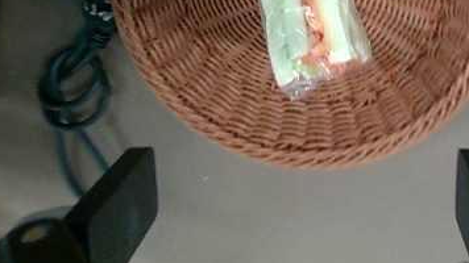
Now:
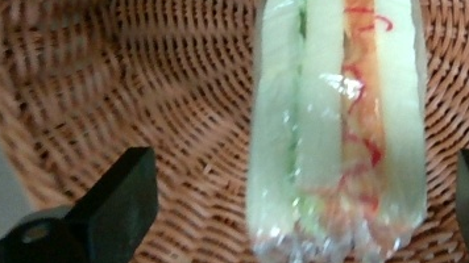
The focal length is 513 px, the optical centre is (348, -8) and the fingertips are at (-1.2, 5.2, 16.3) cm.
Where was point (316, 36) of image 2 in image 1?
out of view
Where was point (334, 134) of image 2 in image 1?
[300, 33]
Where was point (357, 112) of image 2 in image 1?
[309, 21]
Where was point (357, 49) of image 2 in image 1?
out of view
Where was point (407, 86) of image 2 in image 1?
[331, 2]
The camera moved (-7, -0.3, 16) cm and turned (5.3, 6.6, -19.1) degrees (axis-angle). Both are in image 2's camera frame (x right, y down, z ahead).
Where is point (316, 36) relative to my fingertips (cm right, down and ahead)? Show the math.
Match in image 1: out of view, so can't triangulate
Estimated depth ≈ 16.2 cm
Right of the camera = (x − centre x) × depth / focal length = (316 − 348) × 16.2 / 513 = -1.0 cm
Down from the camera = (y − centre y) × depth / focal length = (36 − (-8)) × 16.2 / 513 = 1.4 cm
From the fingertips = (right, down, depth) − fingertips = (-1.0, 1.4, 16.2) − (-1.2, 5.2, 16.3) = (0.2, -3.8, -0.1) cm
Between the fingers? no
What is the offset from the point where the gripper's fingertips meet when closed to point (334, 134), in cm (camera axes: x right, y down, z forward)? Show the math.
Match in image 1: (300, 33)
Lens distortion: small
With the camera's turn undone = (300, 33) rotated by (-5.3, -6.6, 19.1) degrees = (221, 53)
Parallax in x = 221 − 334 = -113 px
Pixels from centre = 221 − 348 = -127 px
Depth = (focal length × move right − pixels from centre × move ahead) / parallax = (513 × (-7) − (-127) × 16) / (-113) = (-3591 − (-2032)) / (-113) = -1559 / (-113) = 13.8 cm
Right of the camera = (x − centre x) × depth / focal length = (334 − 348) × 13.8 / 513 = -0.4 cm
Down from the camera = (y − centre y) × depth / focal length = (134 − (-8)) × 13.8 / 513 = 3.8 cm
From the fingertips = (right, down, depth) − fingertips = (-0.4, 3.8, 13.8) − (-1.2, 5.2, 16.3) = (0.8, -1.4, -2.5) cm
Between the fingers? maybe
